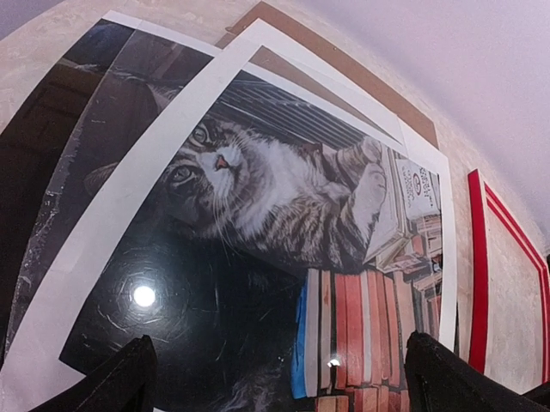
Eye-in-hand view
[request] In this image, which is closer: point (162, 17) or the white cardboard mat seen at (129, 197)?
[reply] The closer one is the white cardboard mat seen at (129, 197).
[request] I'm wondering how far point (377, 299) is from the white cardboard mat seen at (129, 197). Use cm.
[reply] Somewhere around 18.2 cm.
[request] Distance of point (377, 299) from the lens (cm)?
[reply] It's roughly 21.0 cm from the lens.
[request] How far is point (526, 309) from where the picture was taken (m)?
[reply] It's 0.364 m away.
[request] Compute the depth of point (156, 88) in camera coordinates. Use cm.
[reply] The camera is 19.7 cm from point (156, 88).
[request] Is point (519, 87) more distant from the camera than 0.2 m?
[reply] yep
